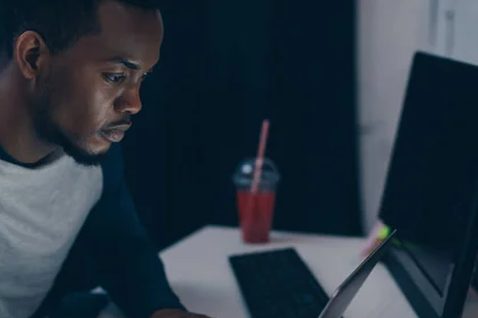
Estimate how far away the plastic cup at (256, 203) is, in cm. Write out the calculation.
Endpoints: (253, 157), (253, 243)
True size ≈ 15.3 cm
Apparent size = 243 - 157 = 86 px
Focal length ≈ 1500 px
Depth = focal length × true size / apparent size = 1500 × 15.3 / 86 = 266.9 cm
